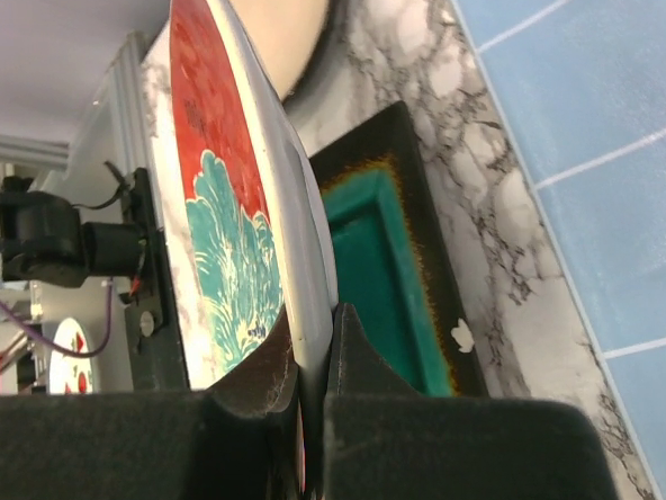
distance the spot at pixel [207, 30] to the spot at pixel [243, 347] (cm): 15.6
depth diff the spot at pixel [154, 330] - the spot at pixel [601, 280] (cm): 30.4
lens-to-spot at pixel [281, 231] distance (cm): 9.1
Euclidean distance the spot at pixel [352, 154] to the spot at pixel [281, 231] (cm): 19.9
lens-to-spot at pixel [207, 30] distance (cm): 16.2
